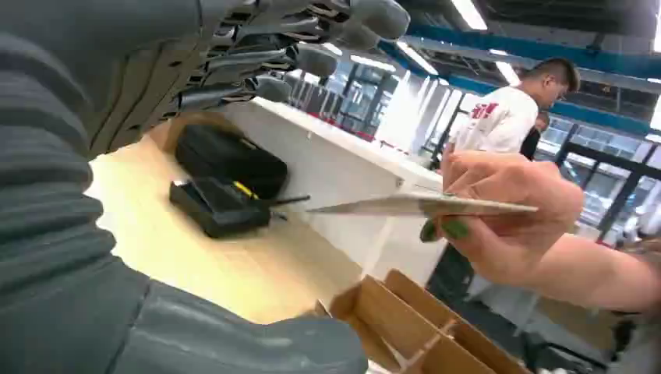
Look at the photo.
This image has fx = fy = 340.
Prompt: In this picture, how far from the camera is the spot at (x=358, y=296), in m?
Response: Approximately 0.412 m

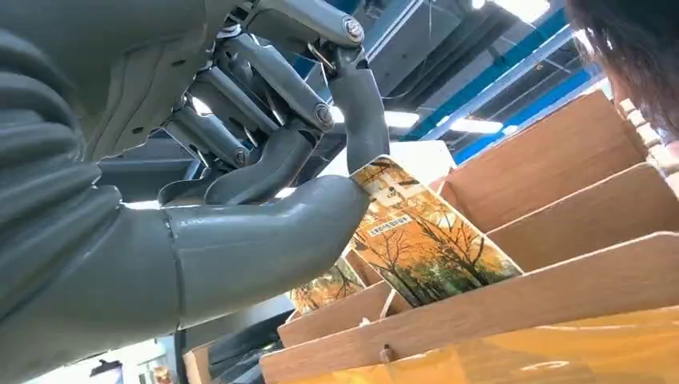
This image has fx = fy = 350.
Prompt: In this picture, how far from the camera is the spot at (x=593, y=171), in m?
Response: Approximately 0.166 m

